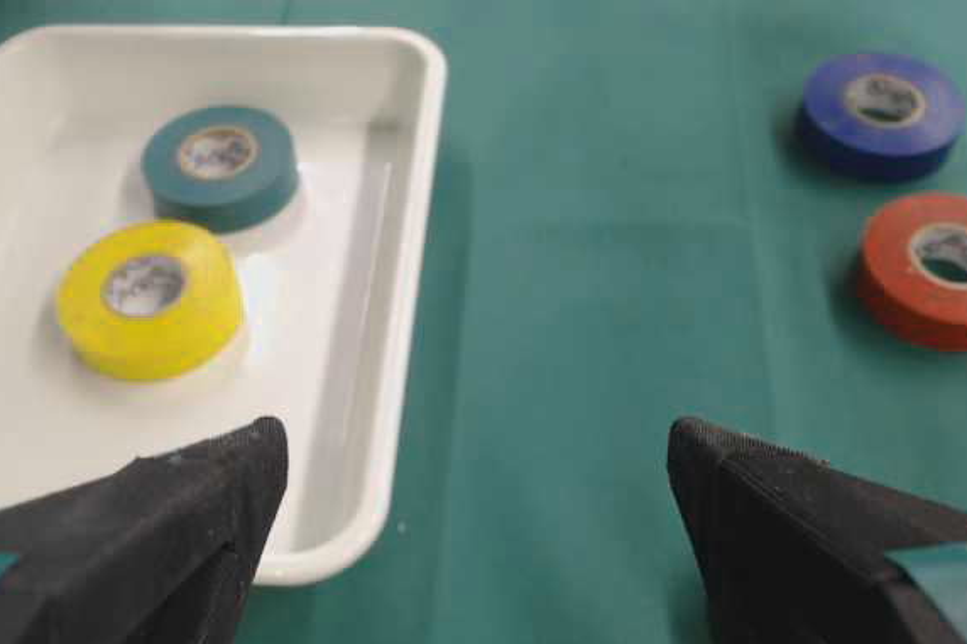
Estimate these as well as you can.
Q: How wide is the yellow tape from the gripper's point of view?
[A] 5.4 inches [B] 1.6 inches [C] 2.9 inches
A: C
Q: Does a 1 inch opening suffice to grasp the blue roll at (881, 114) across its width?
[A] Yes [B] No
A: B
